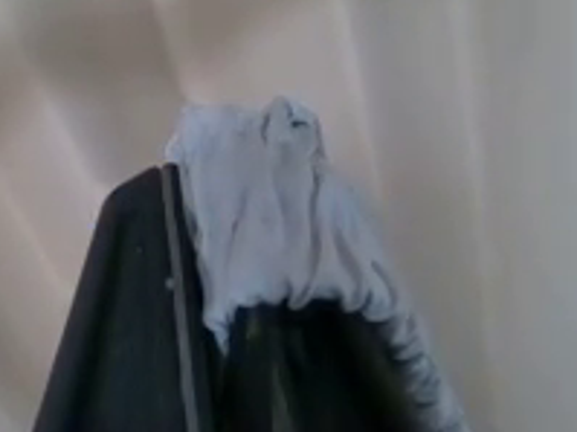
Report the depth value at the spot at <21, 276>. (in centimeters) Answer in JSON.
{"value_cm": 72.8}
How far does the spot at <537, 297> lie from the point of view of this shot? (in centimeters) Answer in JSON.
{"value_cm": 92.4}
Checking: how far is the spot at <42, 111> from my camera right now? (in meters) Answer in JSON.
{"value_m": 0.619}
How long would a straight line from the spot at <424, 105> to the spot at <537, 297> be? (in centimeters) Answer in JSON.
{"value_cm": 27.2}
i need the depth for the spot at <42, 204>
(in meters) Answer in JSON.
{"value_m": 0.684}
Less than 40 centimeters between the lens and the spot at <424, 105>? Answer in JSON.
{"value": false}
